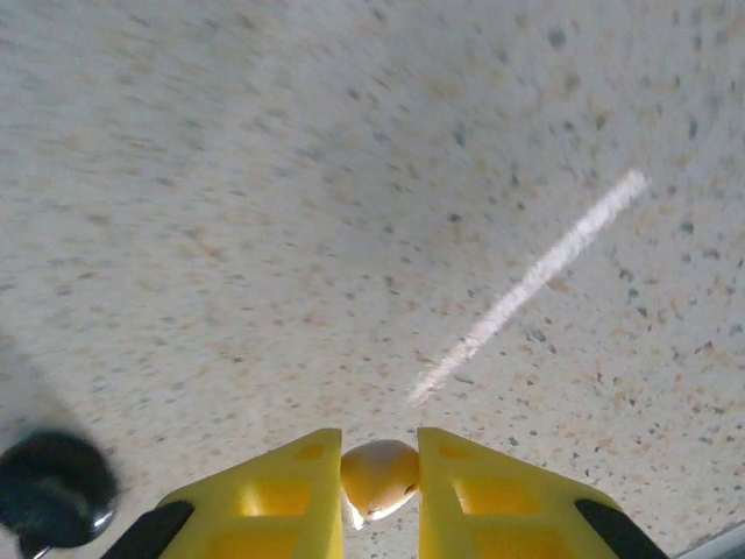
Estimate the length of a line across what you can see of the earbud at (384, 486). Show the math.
True span ≈ 1.3 cm
Opposite edges: (372, 442), (392, 511)
Apparent span = √((392 - 372)² + (511 - 442)²) = 72 px
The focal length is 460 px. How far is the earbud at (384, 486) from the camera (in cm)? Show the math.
Depth = focal length · true span / apparent span = 460 · 1.3 / 72 = 8.3 cm
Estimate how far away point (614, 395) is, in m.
0.138
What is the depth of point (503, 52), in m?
0.103
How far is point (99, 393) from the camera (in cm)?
16.6
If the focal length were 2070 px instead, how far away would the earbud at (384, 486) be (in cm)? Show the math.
Depth = focal length · true span / apparent span = 2070 · 1.3 / 72 = 37.4 cm
